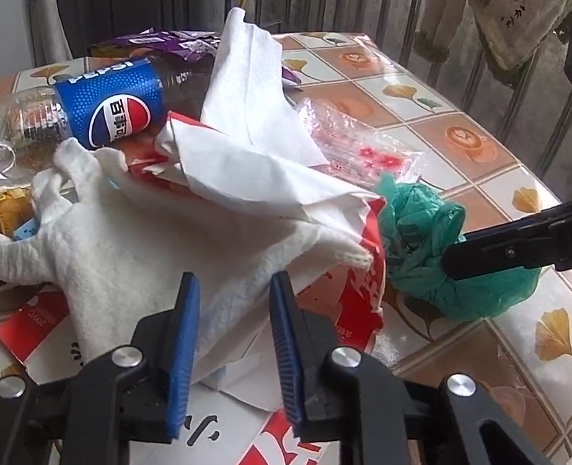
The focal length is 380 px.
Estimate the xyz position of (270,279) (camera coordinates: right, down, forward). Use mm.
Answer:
(-5, 14, 118)

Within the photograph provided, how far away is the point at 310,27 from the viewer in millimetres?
1578

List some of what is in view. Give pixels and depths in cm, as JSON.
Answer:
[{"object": "Pepsi bottle", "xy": [98, 106], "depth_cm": 24.1}]

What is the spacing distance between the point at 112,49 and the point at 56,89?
0.384ft

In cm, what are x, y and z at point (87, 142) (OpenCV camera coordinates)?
(-14.7, -6.6, 25.2)

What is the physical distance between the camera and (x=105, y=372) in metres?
0.069

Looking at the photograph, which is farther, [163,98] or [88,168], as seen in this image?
[163,98]

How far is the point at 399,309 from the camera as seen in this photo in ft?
0.704

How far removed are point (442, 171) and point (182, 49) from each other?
0.243m

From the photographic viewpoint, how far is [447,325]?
0.210m

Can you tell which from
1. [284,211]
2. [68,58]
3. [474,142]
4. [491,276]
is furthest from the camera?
[68,58]

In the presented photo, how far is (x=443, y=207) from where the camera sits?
19.3cm

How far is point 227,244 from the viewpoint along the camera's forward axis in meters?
0.147

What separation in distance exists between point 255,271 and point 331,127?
0.240 meters

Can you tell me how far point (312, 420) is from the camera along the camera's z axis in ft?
0.227

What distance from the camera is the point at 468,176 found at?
0.317 metres

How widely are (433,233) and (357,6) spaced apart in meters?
1.342

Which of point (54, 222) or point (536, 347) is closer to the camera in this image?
point (54, 222)
